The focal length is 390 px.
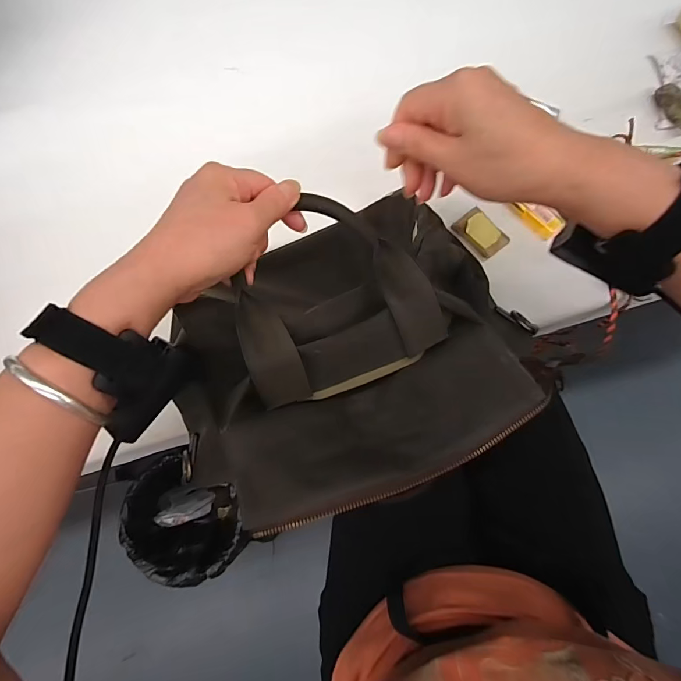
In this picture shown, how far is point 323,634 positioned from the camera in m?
0.482

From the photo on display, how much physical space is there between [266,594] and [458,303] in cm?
138.2

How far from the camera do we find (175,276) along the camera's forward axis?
0.222 metres

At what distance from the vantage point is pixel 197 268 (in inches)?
8.93

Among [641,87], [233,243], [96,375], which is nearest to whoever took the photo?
[96,375]

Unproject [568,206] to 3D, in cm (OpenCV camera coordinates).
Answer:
(13.1, -7.6, 22.6)

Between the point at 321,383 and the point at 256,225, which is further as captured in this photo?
the point at 321,383

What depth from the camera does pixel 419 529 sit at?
0.528 m

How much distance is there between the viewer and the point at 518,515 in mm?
511

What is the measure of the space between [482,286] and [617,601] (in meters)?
0.410

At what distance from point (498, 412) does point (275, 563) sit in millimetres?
1313

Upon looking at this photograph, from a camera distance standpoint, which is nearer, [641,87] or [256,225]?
[256,225]

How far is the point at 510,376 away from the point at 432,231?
119 millimetres

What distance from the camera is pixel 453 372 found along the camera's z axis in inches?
11.74

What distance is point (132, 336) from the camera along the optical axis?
218 mm

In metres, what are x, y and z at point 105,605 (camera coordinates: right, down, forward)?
(-0.654, 0.735, 1.097)

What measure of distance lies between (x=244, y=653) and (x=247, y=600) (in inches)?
5.59

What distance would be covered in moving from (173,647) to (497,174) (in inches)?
59.13

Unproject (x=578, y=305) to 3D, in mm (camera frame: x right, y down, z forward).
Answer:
(224, -33, 371)

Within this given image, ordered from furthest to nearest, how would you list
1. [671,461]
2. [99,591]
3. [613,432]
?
1. [99,591]
2. [613,432]
3. [671,461]

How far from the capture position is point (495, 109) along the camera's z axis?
8.62 inches

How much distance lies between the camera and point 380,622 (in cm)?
38.9

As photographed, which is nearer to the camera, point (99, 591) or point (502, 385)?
point (502, 385)
